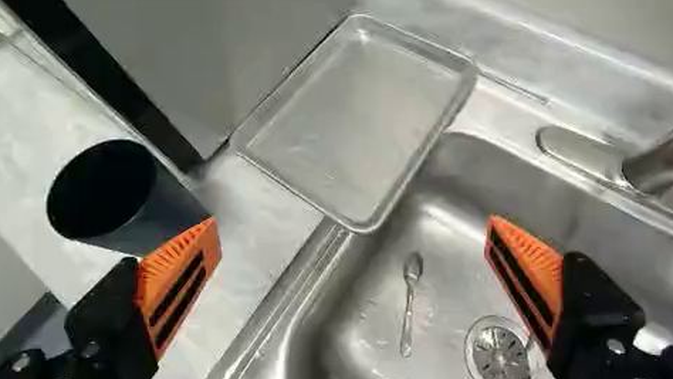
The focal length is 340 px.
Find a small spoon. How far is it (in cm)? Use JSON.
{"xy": [411, 295], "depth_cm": 58.0}
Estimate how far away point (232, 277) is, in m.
0.405
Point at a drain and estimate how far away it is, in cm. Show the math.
Pixel: (500, 358)
Edges: (466, 362), (528, 355)
Size in the image = √((528 − 466)² + (362 − 355)²) = 62 px
True size ≈ 10.0 cm
Depth = focal length × true size / size in the image = 340 × 10.0 / 62 = 54.8 cm
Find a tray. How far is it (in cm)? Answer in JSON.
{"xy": [362, 114], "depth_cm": 50.5}
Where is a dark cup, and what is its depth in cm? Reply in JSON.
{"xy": [118, 198], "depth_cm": 34.6}
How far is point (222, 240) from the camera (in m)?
0.425
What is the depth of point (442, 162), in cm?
53.9
